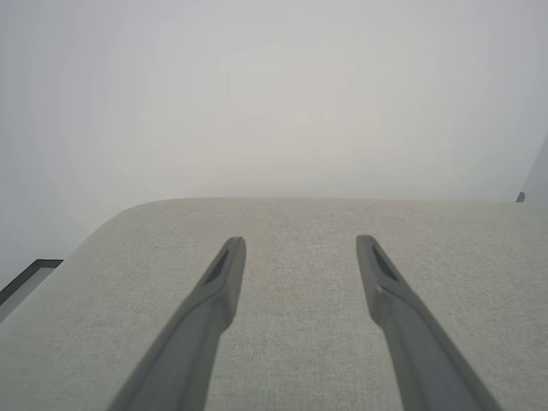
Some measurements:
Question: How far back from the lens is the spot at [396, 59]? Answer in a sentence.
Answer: Measured from the camera, the spot at [396, 59] is 53.8cm away.

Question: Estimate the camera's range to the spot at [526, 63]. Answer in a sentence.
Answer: Relative to the camera, the spot at [526, 63] sits at a depth of 50.6cm.

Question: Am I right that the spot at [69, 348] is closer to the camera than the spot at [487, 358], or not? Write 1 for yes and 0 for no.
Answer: 0

